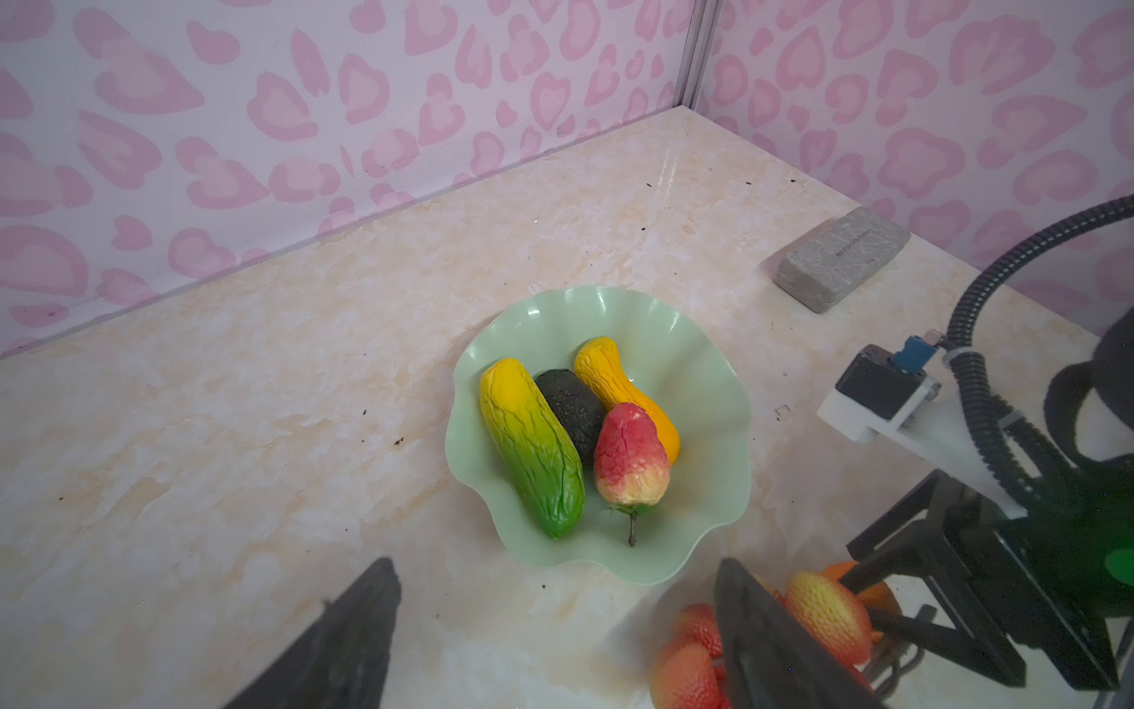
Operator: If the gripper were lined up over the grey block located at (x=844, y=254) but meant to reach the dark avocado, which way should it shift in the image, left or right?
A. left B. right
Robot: A.
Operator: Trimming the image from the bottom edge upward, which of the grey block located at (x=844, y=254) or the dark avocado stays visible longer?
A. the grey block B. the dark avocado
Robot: A.
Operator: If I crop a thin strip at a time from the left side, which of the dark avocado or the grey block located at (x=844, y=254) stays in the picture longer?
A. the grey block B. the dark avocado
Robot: A.
